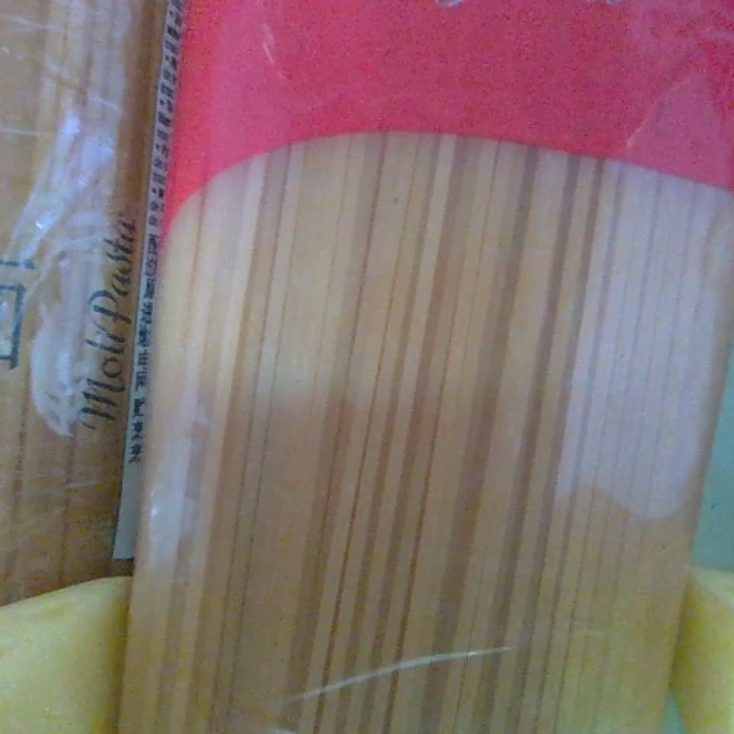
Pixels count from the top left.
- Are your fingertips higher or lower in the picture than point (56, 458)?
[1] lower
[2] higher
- [1] lower
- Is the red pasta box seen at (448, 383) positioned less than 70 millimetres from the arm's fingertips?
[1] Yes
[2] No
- [1] Yes
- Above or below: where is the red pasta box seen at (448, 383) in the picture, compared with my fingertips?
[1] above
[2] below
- [1] above
